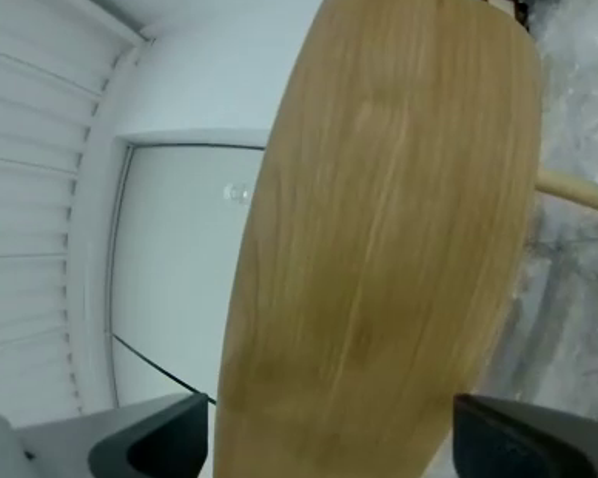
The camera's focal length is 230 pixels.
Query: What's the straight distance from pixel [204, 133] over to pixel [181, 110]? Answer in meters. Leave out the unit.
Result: 0.27
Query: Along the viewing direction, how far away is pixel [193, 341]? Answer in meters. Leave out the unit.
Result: 1.51
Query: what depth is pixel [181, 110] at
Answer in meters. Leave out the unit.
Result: 1.45
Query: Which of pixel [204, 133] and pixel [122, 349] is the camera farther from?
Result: pixel [122, 349]
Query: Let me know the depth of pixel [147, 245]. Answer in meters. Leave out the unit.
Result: 1.75
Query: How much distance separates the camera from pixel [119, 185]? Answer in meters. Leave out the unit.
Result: 1.89
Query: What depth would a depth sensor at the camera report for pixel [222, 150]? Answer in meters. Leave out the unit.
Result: 1.54
